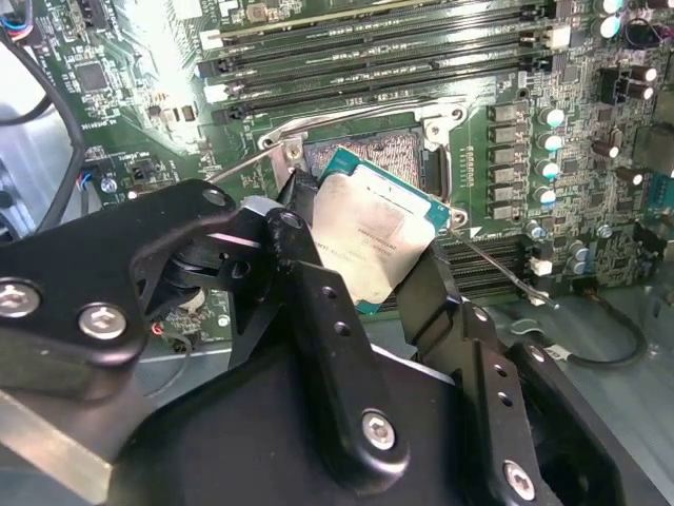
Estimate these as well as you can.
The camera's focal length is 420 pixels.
<question>How much is the distance from the cpu at <373, 238> to the spot at <337, 82>? (in cm)</question>
<answer>Approx. 9.0 cm</answer>
<question>depth from camera for the cpu at <373, 238>
(in cm)</question>
<answer>Approx. 14.5 cm</answer>
<question>Say which is more distant from the camera: the spot at <389, 342> or the spot at <337, 82>.</question>
<answer>The spot at <389, 342></answer>
<question>Depth of the spot at <484, 427> from the viewer? (in cm)</question>
<answer>Approx. 7.7 cm</answer>
<question>Which is closer to where the photo was taken from, the spot at <585, 286> or the spot at <628, 416>?</question>
<answer>The spot at <628, 416></answer>
<question>The spot at <280, 160> from the spot at <628, 416>, distance? (in cm)</question>
<answer>Approx. 19.5 cm</answer>
